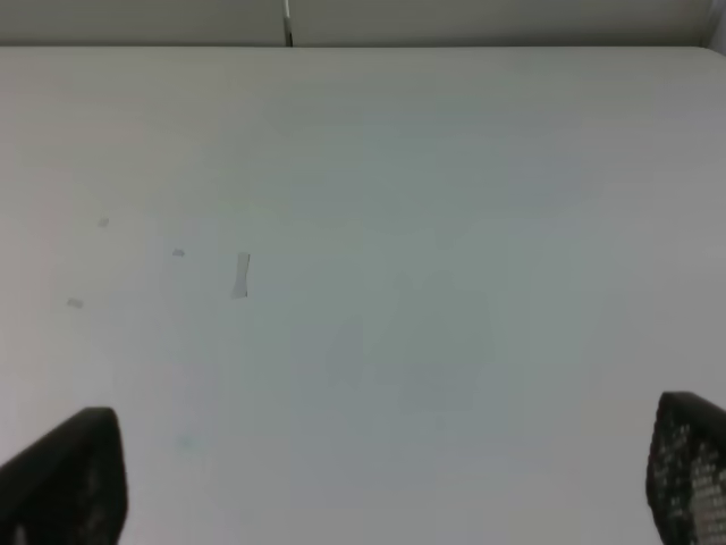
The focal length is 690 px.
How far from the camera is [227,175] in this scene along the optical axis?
0.534 metres

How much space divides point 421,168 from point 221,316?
0.203 m

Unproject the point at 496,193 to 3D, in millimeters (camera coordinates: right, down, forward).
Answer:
(100, -61, 527)

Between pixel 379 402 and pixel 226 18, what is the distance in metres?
0.427

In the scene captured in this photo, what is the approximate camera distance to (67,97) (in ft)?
1.958

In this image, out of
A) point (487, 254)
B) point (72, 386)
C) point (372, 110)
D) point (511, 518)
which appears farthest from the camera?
point (372, 110)

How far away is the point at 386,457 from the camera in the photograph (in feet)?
1.261

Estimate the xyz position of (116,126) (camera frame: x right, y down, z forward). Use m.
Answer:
(-0.204, -0.120, 0.571)

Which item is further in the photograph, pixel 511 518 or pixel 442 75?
pixel 442 75

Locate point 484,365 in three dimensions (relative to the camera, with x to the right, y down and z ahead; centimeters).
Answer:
(7.3, 5.6, 42.4)

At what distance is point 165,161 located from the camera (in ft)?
1.779

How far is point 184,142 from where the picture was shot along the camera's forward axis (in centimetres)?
55.9

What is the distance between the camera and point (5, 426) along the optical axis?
400 millimetres

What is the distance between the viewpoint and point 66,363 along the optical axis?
422mm

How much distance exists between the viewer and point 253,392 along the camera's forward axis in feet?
1.357

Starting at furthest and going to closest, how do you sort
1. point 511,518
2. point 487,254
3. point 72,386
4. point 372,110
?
point 372,110 > point 487,254 > point 72,386 > point 511,518

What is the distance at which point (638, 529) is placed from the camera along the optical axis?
35.3cm

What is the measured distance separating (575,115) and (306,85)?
0.766 ft

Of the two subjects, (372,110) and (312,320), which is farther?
(372,110)

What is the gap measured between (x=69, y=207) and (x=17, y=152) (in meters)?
0.085

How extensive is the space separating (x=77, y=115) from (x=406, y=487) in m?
0.414

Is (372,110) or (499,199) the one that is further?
(372,110)

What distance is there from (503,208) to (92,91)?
1.198 feet
